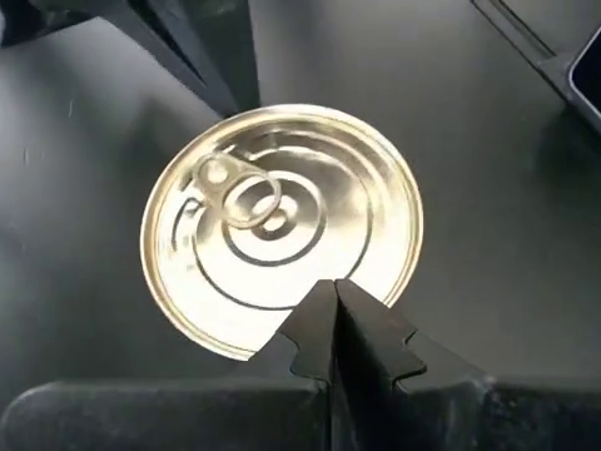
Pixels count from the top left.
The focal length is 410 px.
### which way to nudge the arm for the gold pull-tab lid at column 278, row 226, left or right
left

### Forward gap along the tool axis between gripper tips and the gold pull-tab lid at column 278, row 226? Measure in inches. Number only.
1.0

